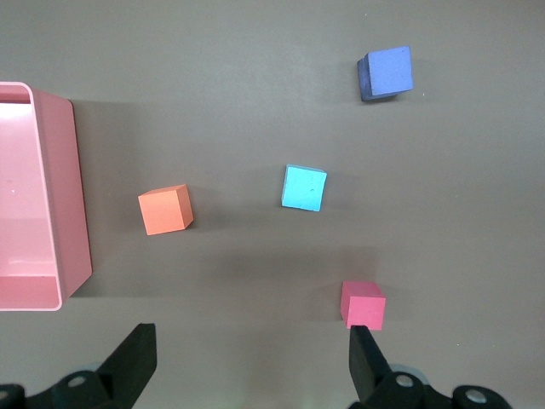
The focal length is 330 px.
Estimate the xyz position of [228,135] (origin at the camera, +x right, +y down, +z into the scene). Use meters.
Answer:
(-0.075, -0.118, 0.534)

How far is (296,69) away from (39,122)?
370mm

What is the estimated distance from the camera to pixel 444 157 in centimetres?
54.2

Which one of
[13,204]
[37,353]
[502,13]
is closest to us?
[502,13]

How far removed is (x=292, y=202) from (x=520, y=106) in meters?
0.40

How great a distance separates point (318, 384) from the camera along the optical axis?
0.63 meters

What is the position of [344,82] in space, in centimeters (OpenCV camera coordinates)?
(10.9, -19.8, 51.7)

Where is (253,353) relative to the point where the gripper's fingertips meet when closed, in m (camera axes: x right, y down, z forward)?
(-0.031, 0.210, 0.454)

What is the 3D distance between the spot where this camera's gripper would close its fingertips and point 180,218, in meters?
0.36

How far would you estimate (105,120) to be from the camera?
1.732ft

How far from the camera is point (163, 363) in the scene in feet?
2.04

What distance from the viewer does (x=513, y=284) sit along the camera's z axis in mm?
591

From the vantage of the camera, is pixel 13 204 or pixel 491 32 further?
pixel 13 204

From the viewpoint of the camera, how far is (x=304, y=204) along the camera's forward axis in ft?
1.64

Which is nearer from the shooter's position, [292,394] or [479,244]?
[479,244]

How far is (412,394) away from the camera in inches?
3.86

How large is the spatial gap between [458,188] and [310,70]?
0.32 meters

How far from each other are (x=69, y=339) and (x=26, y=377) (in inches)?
4.72

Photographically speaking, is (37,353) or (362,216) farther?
(37,353)

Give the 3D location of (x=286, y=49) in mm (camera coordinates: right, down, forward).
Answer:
(17, -244, 506)

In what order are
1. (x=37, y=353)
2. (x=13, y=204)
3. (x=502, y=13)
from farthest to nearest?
(x=37, y=353)
(x=13, y=204)
(x=502, y=13)

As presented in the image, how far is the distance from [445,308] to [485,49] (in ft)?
1.45

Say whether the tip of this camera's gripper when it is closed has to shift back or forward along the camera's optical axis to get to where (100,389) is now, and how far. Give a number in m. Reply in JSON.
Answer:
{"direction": "back", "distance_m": 0.065}

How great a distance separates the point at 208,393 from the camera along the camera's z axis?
63.7 cm

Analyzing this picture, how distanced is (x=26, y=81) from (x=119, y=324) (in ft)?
1.43

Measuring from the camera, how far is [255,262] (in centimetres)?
58.1

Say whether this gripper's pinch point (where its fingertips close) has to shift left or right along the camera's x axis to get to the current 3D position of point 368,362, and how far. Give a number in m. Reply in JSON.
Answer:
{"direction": "right", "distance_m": 0.044}
